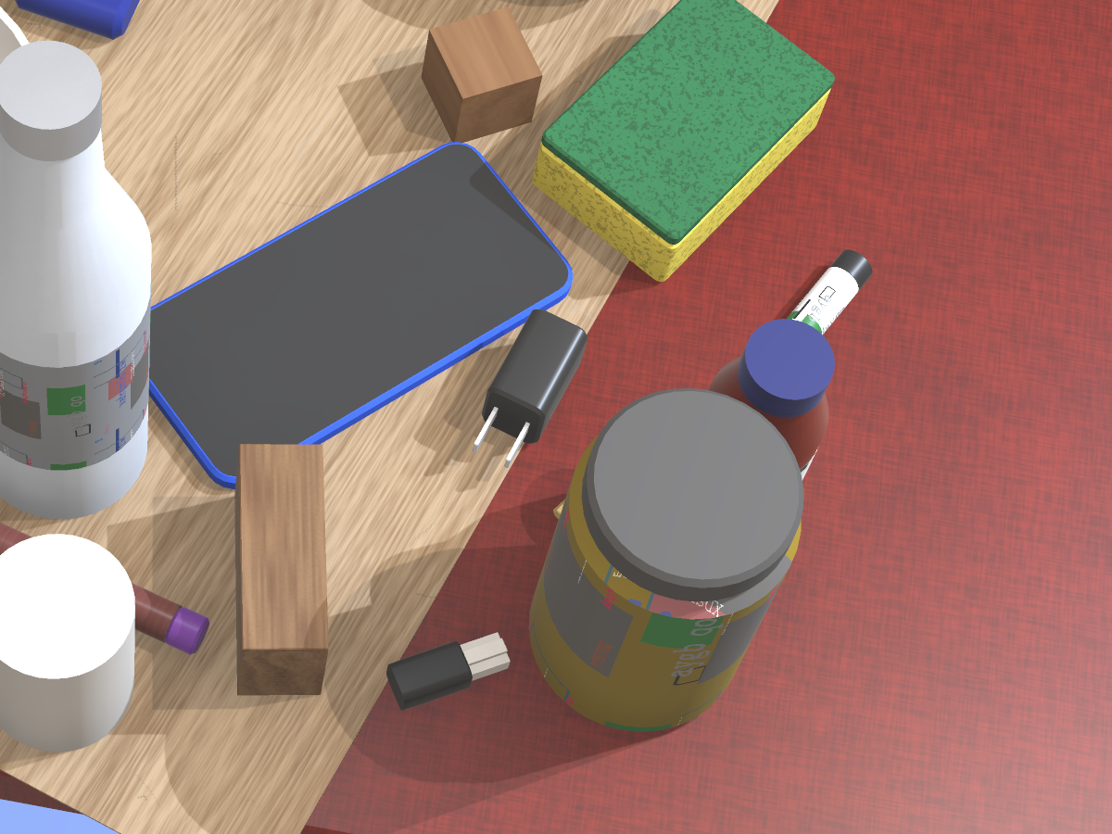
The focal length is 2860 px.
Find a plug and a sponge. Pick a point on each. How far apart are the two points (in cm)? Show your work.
Plug: at (445, 670), depth ≈ 98.3 cm
Sponge: at (681, 131), depth ≈ 106.9 cm
Gap in the image plane ≈ 21.2 cm
Depth gap = 106.9 - 98.3 = 8.6 cm
Total distance = sqrt(gap in the image plane^2 + depth gap^2) = sqrt(21.2^2 + 8.6^2) = 22.9 cm
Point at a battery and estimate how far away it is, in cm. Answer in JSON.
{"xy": [833, 291], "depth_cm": 107.2}
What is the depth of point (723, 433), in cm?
90.9
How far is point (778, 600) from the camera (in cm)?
102.7
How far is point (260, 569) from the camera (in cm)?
95.7
